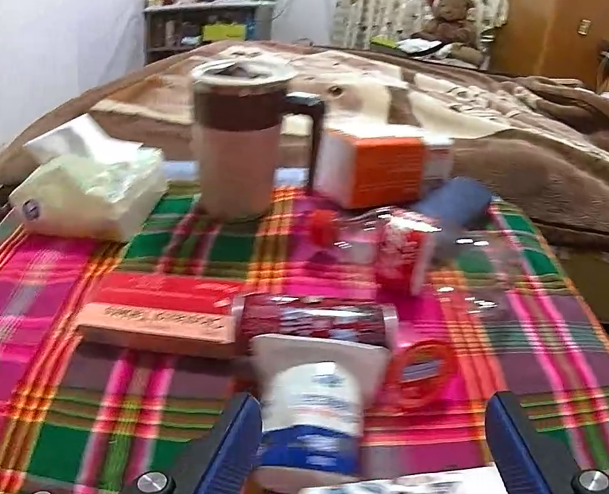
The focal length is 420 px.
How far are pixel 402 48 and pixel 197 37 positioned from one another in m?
1.173

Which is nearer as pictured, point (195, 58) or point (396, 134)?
point (396, 134)

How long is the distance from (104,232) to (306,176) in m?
0.183

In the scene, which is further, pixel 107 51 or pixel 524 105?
pixel 107 51

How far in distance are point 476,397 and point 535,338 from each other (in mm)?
78

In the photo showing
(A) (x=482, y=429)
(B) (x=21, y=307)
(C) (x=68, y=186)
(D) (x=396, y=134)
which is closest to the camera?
(A) (x=482, y=429)

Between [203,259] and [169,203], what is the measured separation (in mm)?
105

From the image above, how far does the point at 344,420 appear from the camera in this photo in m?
0.160

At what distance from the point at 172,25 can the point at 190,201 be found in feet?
7.376

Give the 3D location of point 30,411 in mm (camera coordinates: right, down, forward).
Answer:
(-170, 90, 197)

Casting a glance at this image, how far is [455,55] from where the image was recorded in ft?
7.056

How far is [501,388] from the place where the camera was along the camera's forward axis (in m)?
0.226

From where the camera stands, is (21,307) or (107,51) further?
(107,51)

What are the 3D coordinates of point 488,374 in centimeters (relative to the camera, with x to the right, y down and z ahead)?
(11.5, 8.0, 23.6)

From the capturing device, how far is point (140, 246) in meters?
0.335

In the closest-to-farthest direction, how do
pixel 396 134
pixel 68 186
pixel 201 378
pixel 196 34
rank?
pixel 201 378
pixel 68 186
pixel 396 134
pixel 196 34

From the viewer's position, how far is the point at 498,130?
0.783 meters

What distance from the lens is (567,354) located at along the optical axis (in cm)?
24.7

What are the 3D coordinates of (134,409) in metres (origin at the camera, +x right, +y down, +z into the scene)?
(-0.099, 0.087, 0.209)

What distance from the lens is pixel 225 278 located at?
30.8 centimetres

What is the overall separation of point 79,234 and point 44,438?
196mm

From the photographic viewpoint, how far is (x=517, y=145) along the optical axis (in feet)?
2.184

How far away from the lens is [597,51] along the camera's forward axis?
1.538 metres
